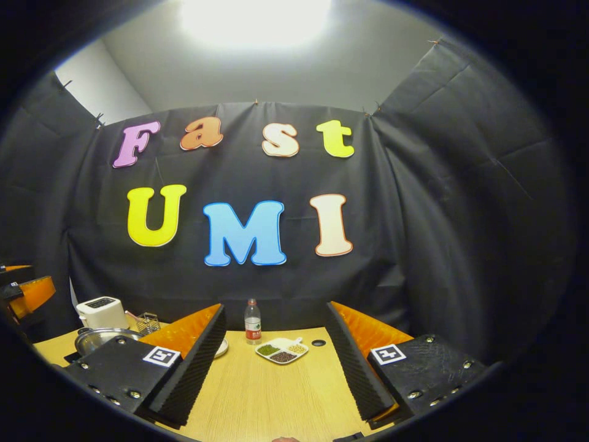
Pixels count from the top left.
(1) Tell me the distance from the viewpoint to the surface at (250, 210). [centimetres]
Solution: About 83.8 centimetres.
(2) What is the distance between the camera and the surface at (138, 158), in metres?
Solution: Around 0.747 metres.
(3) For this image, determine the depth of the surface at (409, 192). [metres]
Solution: That's 0.791 metres.
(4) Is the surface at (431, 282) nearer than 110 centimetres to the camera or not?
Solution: yes
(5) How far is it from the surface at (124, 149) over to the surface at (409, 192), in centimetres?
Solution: About 151.1 centimetres, straight-line.
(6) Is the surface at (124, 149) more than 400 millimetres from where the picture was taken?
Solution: yes
